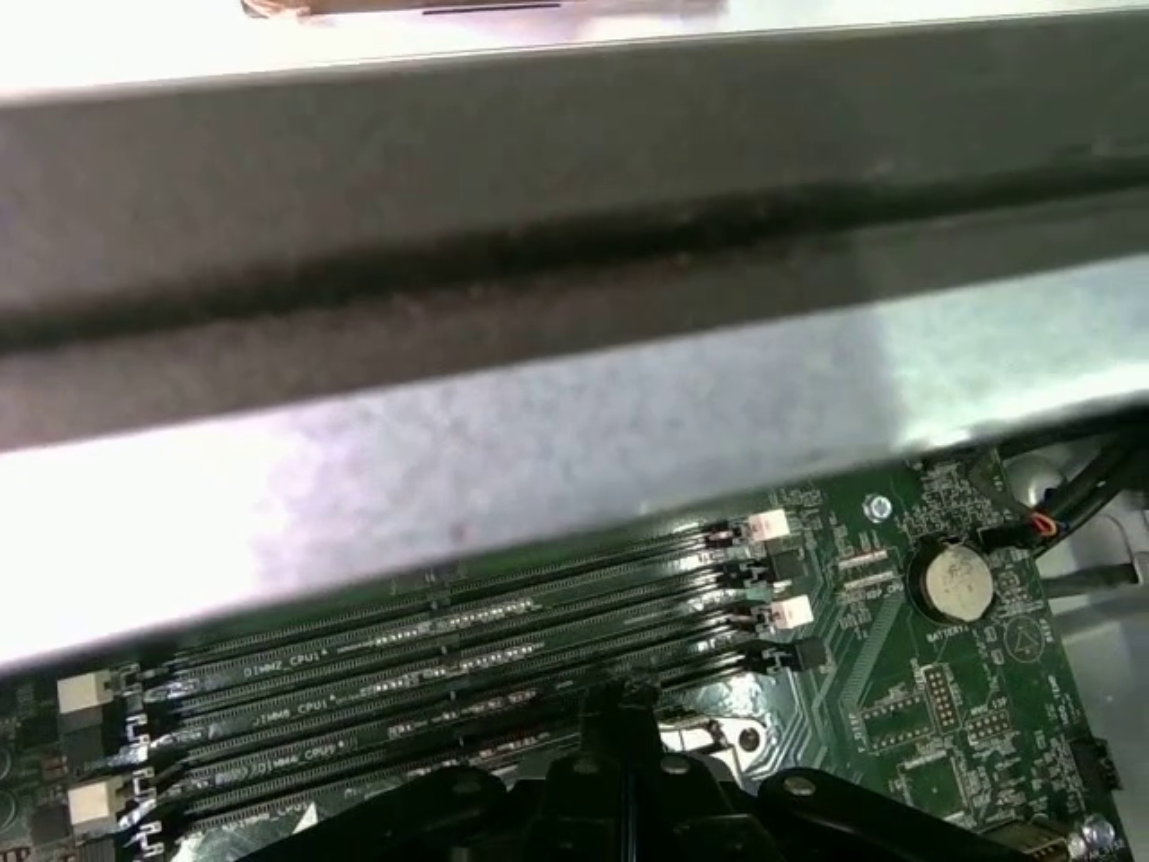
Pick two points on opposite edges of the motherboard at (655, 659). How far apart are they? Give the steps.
True size ≈ 23.5 cm
Opposite edges: (131, 660), (1065, 659)
Size in pixels = √((1065 − 131)² + (660 − 659)²) = 934 px
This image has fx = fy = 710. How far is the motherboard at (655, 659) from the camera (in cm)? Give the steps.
Depth = focal length × true size ÷ size in pixels = 710 × 23.5 ÷ 934 = 17.9 cm
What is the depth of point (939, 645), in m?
0.189
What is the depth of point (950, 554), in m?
0.189
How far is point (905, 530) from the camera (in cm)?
19.4
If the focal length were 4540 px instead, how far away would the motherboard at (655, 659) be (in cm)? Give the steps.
Depth = focal length × true size ÷ size in pixels = 4540 × 23.5 ÷ 934 = 114.2 cm
